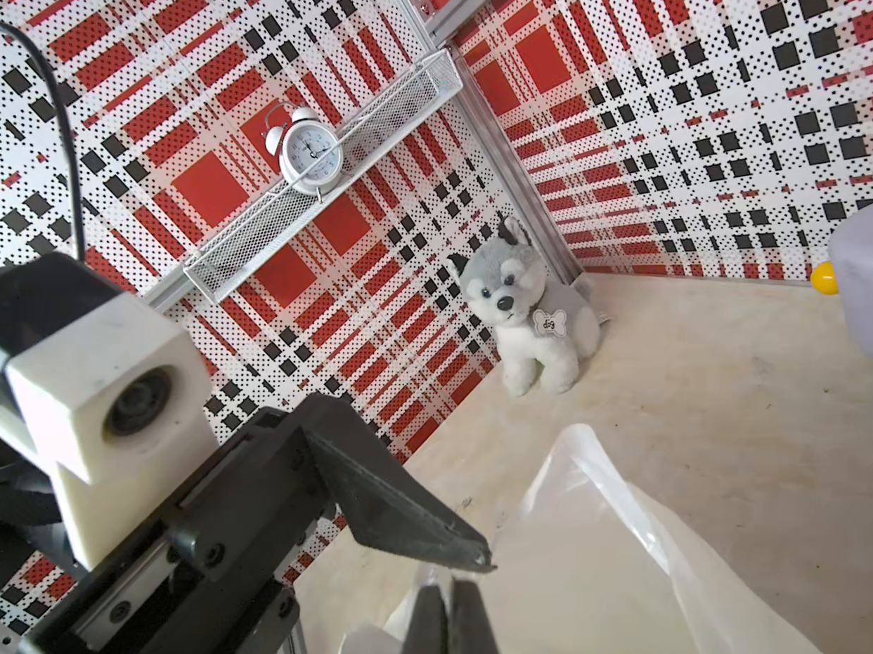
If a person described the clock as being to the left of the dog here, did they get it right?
yes
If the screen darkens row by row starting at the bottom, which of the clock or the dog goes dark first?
the dog
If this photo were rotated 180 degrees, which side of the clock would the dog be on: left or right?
left
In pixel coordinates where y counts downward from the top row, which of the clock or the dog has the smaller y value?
the clock
